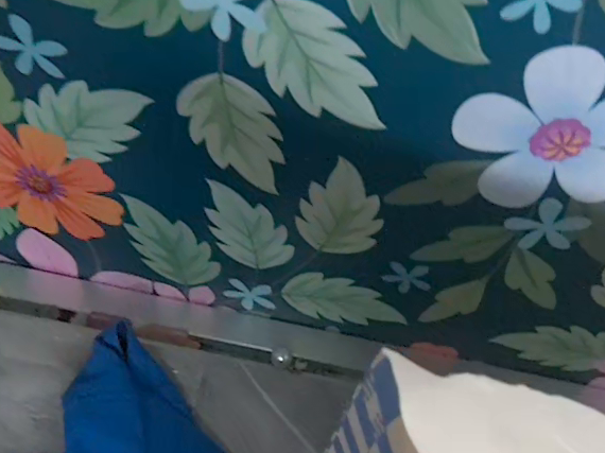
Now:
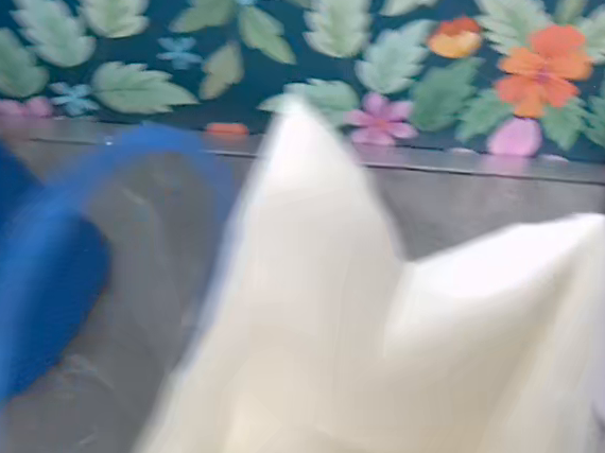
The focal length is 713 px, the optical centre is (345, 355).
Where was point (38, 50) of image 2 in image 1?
[221, 248]
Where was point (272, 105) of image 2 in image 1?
[505, 340]
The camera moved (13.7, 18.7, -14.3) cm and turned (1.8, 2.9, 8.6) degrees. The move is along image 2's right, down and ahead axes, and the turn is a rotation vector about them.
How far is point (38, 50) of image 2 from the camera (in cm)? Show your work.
Same point in image 1: (221, 248)
Lens distortion: small, but non-square pixels can throw off triangulation
Depth ≈ 54.7 cm
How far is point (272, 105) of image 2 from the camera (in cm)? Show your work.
Same point in image 1: (505, 340)
Lens distortion: small, but non-square pixels can throw off triangulation
Depth ≈ 59.6 cm
